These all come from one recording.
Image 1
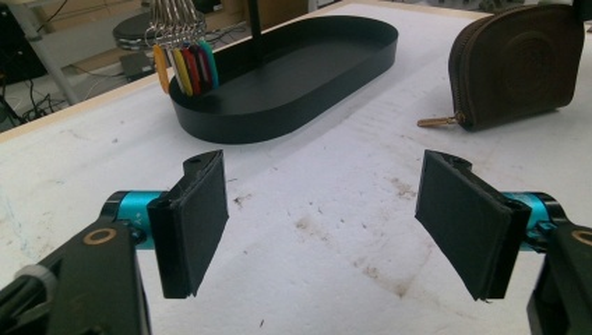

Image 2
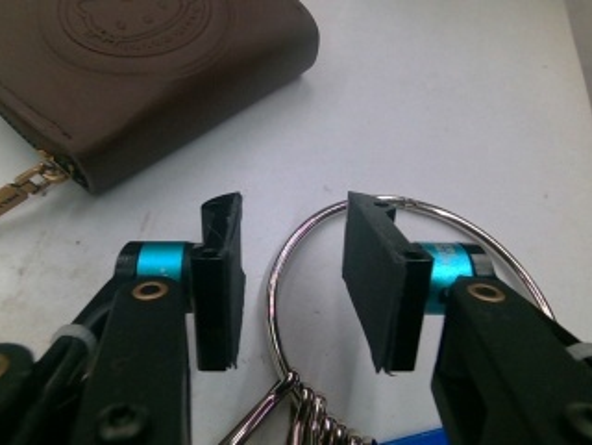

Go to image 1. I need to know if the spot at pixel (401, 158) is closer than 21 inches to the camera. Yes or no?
yes

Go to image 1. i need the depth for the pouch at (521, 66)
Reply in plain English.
About 9.4 inches from the camera.

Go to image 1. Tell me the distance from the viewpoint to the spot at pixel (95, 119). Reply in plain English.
12.5 inches or so.

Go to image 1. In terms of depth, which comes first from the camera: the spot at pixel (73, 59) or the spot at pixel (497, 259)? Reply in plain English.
The spot at pixel (497, 259) is the nearer one.

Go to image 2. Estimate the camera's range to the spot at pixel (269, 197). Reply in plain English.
Somewhere near 5.3 inches.

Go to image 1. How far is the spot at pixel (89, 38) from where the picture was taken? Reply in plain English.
That's 57.2 inches.

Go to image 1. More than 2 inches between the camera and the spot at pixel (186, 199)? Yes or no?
yes

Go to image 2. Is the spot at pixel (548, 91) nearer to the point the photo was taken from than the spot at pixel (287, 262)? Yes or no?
no

